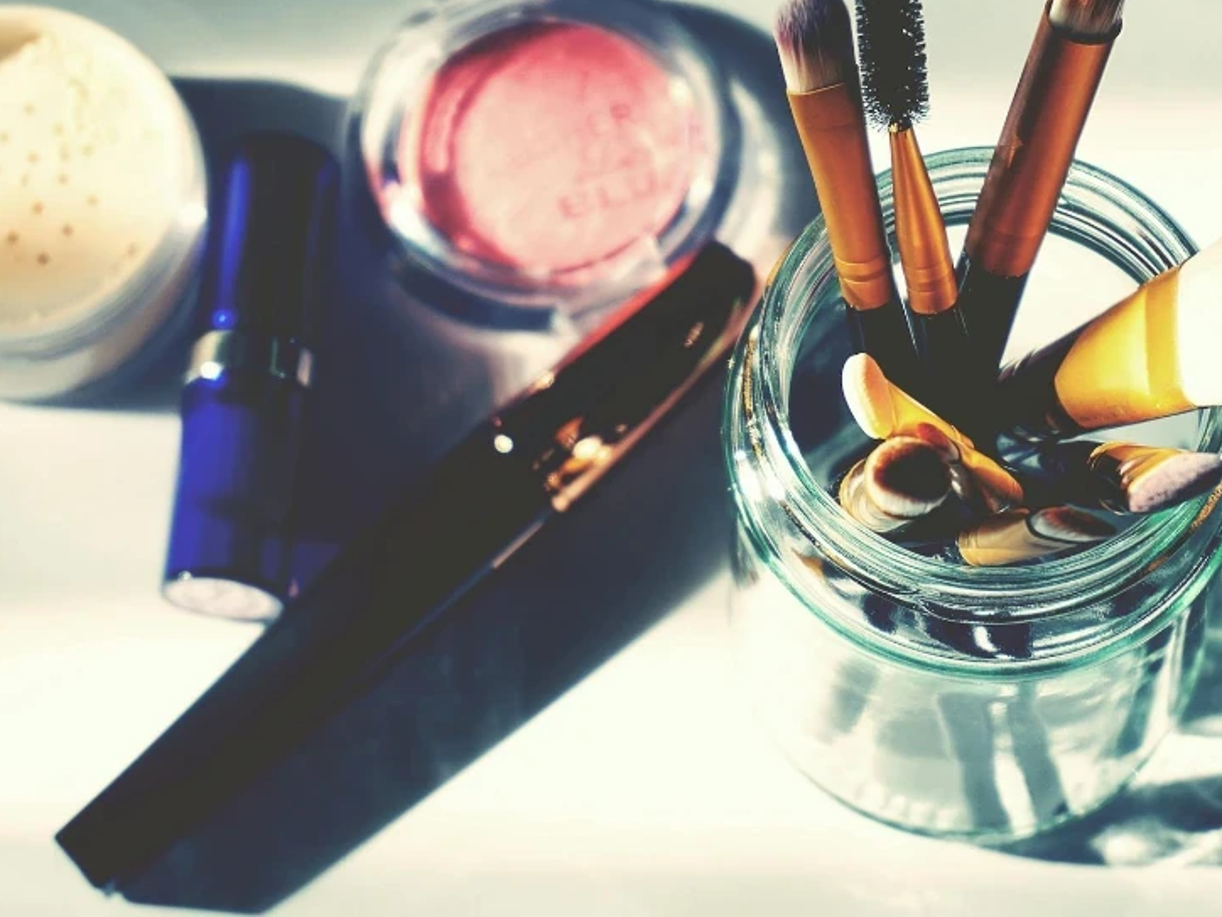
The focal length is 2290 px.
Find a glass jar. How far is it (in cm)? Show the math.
Location: (947, 630)
Endpoints: (932, 159), (983, 838)
Size in the image = sqrt((983 - 932)**2 + (838 - 159)**2) = 681 px
Real size ~ 9.6 cm
Distance = focal length * real size / size in the image = 2290 * 9.6 / 681 = 32.3 cm
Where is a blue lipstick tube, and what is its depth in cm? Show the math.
Location: (250, 377)
Endpoints: (220, 617), (284, 134)
Size in the image = sqrt((284 - 220)**2 + (617 - 134)**2) = 487 px
Real size ~ 8.0 cm
Distance = focal length * real size / size in the image = 2290 * 8.0 / 487 = 37.6 cm
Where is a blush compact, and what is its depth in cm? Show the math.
Location: (547, 141)
Endpoints: (355, 120), (736, 157)
Size in the image = sqrt((736 - 355)**2 + (157 - 120)**2) = 383 px
Real size ~ 6.8 cm
Distance = focal length * real size / size in the image = 2290 * 6.8 / 383 = 40.7 cm
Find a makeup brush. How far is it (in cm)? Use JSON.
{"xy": [910, 176], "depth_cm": 28.6}
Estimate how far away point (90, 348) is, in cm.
38.4
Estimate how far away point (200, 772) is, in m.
0.366
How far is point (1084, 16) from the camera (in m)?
0.267
